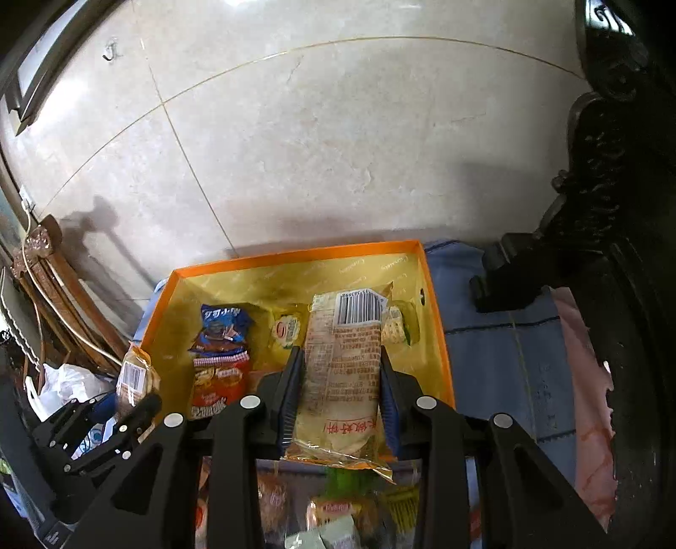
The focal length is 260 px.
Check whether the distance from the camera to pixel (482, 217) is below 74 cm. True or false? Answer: True.
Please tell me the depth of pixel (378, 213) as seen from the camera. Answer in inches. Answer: 12.8 in.
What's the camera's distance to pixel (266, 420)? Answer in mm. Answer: 72 mm.
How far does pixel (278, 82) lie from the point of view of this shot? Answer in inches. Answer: 7.8 in.
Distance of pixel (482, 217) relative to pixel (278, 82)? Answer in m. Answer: 0.300 m.
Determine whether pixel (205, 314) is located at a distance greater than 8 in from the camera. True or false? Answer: True.
